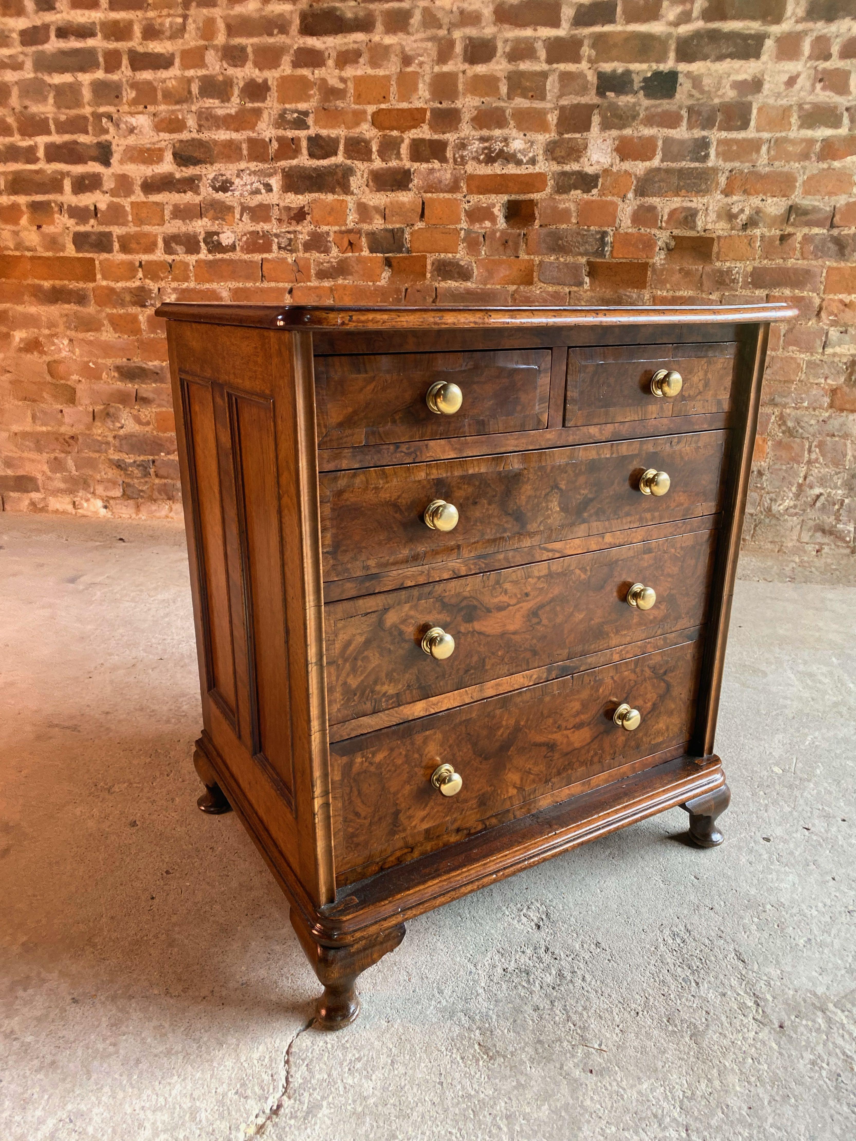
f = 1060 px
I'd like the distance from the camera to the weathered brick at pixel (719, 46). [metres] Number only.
2.42
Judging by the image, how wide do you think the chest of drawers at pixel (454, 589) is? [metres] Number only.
0.68
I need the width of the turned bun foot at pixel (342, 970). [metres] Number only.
0.10
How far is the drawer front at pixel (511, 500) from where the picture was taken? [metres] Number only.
1.24
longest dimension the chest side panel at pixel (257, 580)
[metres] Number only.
0.68
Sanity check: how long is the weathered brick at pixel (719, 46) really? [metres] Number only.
0.20
